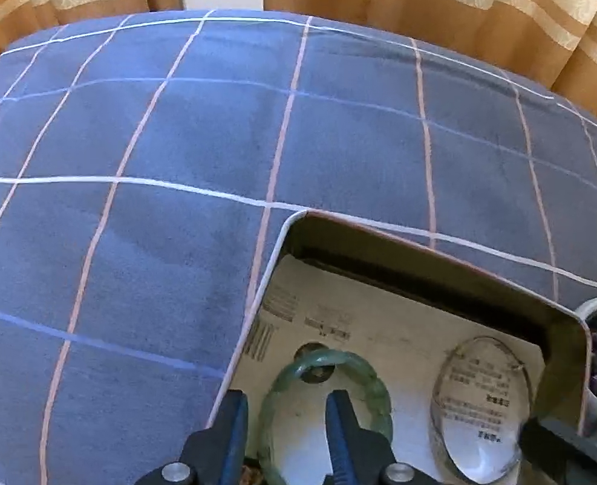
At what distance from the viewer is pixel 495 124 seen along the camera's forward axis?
24.6cm

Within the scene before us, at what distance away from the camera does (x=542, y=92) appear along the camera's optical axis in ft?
0.911

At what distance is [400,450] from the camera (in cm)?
14.4

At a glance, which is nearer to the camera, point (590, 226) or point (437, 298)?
point (437, 298)

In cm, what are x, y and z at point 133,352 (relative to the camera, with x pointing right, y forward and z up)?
(-7.7, 15.5, -4.9)

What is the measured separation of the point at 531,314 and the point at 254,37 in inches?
10.63

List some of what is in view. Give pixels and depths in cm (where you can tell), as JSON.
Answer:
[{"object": "thin silver bangle", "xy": [439, 403]}, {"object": "open box", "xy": [400, 247], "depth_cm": 14.3}, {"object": "green jade bangle", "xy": [376, 397]}, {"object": "blue checked cloth", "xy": [136, 263], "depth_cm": 17.5}]

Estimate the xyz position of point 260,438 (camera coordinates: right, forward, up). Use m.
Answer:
(-0.015, 0.138, -0.081)

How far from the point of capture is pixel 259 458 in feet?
0.445

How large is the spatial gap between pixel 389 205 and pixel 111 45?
0.274 metres

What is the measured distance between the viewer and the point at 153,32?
273 mm

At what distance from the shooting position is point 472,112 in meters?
0.248

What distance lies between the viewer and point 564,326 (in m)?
0.140

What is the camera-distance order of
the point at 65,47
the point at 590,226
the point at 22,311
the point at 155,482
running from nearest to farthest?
the point at 155,482, the point at 22,311, the point at 590,226, the point at 65,47

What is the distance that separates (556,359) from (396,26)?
557 millimetres

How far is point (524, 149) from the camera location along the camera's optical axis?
0.239m

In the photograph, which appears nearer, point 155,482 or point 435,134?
point 155,482

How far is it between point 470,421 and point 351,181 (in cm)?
14.2
